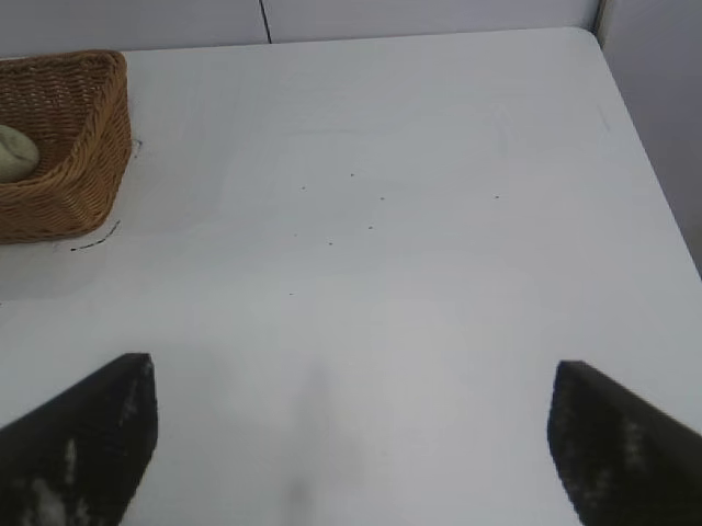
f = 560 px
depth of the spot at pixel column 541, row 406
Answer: The photo places the spot at pixel column 541, row 406 at a depth of 37.1 cm.
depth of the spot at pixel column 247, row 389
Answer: The photo places the spot at pixel column 247, row 389 at a depth of 39.2 cm.
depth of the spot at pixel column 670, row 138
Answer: The photo places the spot at pixel column 670, row 138 at a depth of 71.6 cm.
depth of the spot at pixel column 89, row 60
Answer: The photo places the spot at pixel column 89, row 60 at a depth of 52.8 cm.
